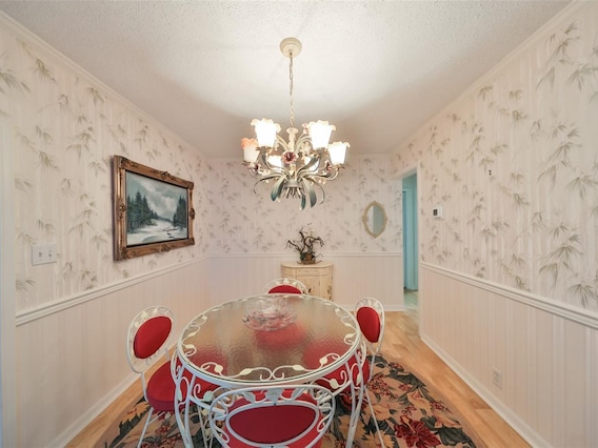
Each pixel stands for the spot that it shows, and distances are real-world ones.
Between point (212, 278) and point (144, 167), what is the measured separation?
82.7 inches

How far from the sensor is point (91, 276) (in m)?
1.70

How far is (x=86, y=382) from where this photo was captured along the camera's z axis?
5.39ft

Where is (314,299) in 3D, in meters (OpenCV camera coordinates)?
(0.14, 0.67, 2.04)

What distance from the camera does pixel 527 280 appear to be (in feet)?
4.71

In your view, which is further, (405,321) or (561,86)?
(405,321)

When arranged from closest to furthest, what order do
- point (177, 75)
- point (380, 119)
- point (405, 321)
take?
1. point (177, 75)
2. point (380, 119)
3. point (405, 321)

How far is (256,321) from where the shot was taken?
1.57m

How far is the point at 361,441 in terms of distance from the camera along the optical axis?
143cm

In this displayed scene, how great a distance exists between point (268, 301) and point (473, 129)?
7.33ft

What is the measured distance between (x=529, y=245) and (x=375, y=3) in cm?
165

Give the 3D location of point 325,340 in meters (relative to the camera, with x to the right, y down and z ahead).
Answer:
(0.16, 0.67, 1.32)

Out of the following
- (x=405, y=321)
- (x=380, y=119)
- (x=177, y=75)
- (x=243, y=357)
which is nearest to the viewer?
(x=243, y=357)

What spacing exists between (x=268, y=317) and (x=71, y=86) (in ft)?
6.78

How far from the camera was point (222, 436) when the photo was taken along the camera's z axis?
953mm

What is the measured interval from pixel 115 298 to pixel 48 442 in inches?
34.4

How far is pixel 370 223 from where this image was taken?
3.69m

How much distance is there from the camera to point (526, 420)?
1434 mm

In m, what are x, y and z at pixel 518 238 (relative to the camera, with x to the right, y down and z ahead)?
(1.44, 0.09, 1.49)

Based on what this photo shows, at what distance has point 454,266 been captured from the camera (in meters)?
2.17

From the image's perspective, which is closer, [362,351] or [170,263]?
[362,351]

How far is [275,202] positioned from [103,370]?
2658 mm

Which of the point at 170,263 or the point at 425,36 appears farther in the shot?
the point at 170,263
